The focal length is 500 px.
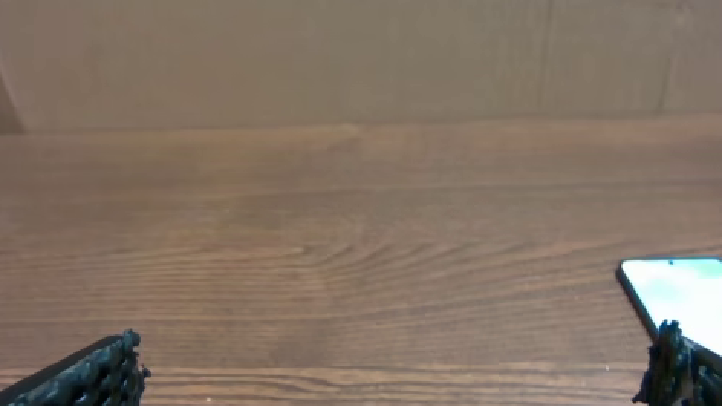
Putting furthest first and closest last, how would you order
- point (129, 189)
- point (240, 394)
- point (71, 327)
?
point (129, 189) → point (71, 327) → point (240, 394)

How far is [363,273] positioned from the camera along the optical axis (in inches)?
14.86

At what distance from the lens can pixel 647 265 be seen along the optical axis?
1.136 feet

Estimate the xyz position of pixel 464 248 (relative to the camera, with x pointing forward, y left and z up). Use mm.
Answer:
(392, -82, -36)

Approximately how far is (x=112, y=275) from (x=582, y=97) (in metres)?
0.534

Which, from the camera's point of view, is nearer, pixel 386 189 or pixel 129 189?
pixel 386 189

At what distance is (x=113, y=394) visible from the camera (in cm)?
9.2

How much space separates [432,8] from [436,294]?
0.348m

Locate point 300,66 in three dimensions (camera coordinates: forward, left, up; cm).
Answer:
(59.6, 7.2, 16.4)

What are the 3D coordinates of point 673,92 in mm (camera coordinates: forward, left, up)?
(577, -376, 132)

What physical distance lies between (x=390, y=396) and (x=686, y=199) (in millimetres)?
325

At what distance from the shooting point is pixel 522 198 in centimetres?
44.9

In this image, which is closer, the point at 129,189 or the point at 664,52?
the point at 129,189

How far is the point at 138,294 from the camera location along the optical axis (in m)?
0.374

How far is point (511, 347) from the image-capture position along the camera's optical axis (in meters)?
0.307

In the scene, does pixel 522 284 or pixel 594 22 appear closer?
pixel 522 284

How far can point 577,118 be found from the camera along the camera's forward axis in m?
0.587

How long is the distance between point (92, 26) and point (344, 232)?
0.419 m

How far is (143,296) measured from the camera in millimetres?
372

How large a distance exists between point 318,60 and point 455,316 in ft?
1.227

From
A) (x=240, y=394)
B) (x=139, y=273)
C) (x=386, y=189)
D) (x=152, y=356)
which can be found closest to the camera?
(x=240, y=394)

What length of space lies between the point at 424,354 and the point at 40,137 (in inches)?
23.51

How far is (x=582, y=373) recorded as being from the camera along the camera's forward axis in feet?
0.939
